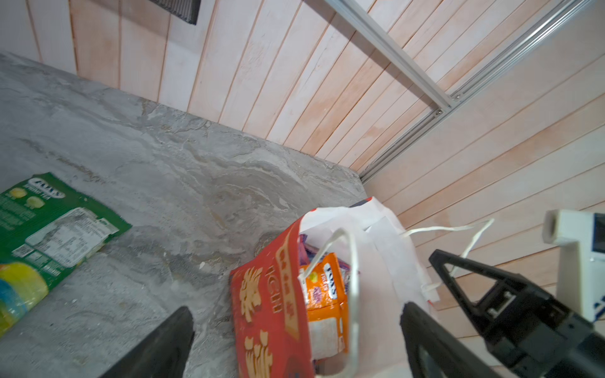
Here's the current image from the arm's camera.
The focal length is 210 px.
After rotating the photo 90 degrees clockwise, is the orange packet at pixel <324, 293> lower or higher than the green packet at pixel <57, 225>?
Lower.
If I drag the green packet at pixel <57, 225> straight toward the orange packet at pixel <324, 293>, which way does it move in the image, right or left?
Right.
If a banner gradually covered the image from the top down, which of the orange packet at pixel <324, 293> or the green packet at pixel <57, 225> would be hidden first?
The green packet.
